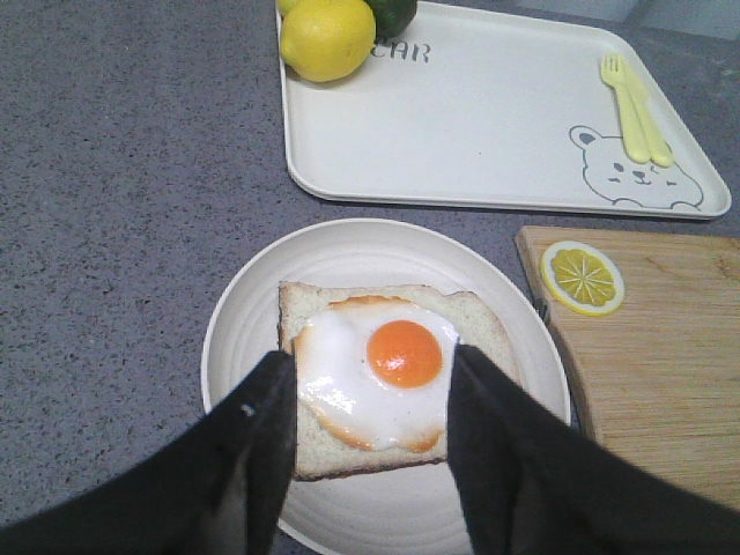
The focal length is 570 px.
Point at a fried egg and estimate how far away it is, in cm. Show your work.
Position in the image: (374, 355)
Endpoints: (361, 447), (381, 297)
Span in pixels = sqrt((381 - 361)**2 + (447 - 297)**2) = 151 px
Physical span ~ 8.6 cm
Distance from the camera = focal length * physical span / span in pixels = 570 * 8.6 / 151 = 32.5 cm
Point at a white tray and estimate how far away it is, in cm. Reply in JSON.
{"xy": [494, 112], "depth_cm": 49.7}
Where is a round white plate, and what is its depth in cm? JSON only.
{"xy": [399, 511], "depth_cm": 28.4}
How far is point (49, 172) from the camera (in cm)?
35.8
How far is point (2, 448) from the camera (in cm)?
26.1
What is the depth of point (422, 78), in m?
0.505
